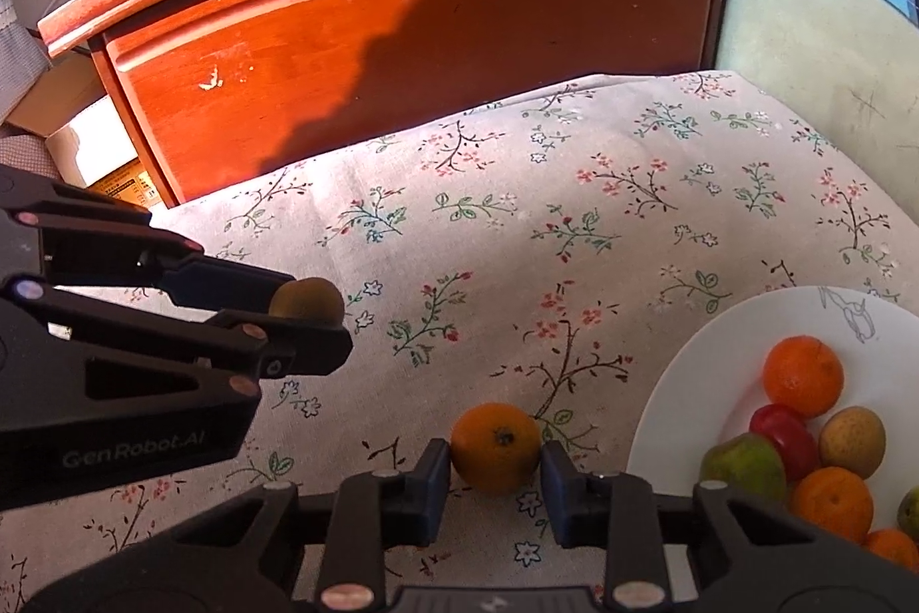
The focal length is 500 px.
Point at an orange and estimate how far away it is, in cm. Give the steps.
Location: (493, 438)
Opposite edges: (495, 403), (495, 494)
Size in pixels = 494 - 403 = 91 px
Physical size ≈ 2.7 cm
Depth = focal length · physical size / size in pixels = 500 · 2.7 / 91 = 14.8 cm
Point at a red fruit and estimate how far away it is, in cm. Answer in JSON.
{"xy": [778, 423], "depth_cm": 15.0}
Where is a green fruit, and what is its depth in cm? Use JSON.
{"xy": [748, 462], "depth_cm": 13.5}
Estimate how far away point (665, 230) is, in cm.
23.6
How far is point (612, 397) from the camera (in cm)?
18.7
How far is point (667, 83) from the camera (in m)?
0.319
